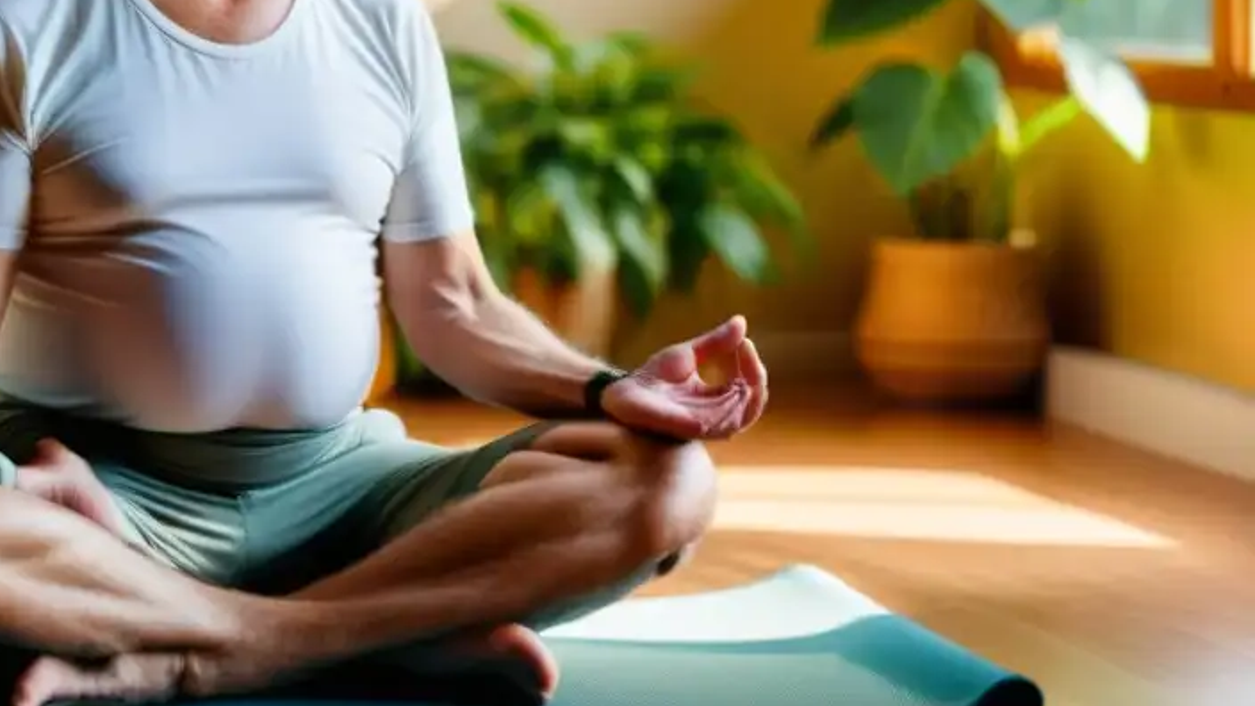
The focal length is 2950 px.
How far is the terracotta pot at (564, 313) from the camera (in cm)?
565.6
